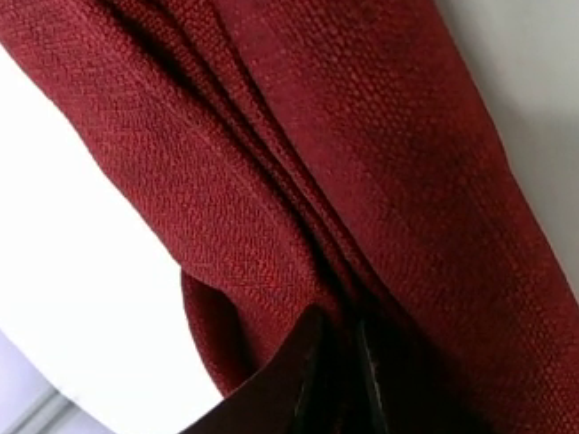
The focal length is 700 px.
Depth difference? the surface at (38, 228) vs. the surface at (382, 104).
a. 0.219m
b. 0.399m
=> a
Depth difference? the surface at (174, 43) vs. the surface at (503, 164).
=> 0.021m
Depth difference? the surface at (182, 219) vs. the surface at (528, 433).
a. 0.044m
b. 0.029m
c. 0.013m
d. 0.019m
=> b
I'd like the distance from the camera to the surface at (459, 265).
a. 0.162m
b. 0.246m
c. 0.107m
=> c
